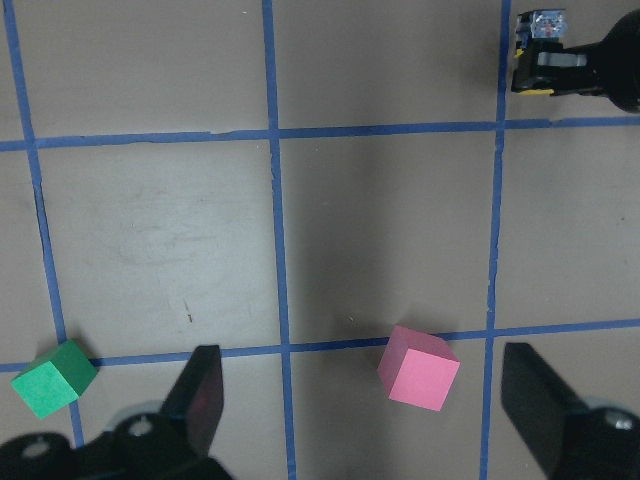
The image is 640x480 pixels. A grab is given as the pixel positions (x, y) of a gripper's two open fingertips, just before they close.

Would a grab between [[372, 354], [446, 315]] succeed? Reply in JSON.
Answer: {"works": false, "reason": "slips"}

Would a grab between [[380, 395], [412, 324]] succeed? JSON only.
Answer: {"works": true}

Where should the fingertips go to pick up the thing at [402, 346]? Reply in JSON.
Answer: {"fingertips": [[377, 380], [450, 342]]}

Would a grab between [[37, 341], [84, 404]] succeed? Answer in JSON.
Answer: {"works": true}

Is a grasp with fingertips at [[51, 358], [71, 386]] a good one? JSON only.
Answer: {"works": false, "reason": "too_narrow"}

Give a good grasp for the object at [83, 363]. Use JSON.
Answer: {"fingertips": [[38, 341], [78, 407]]}

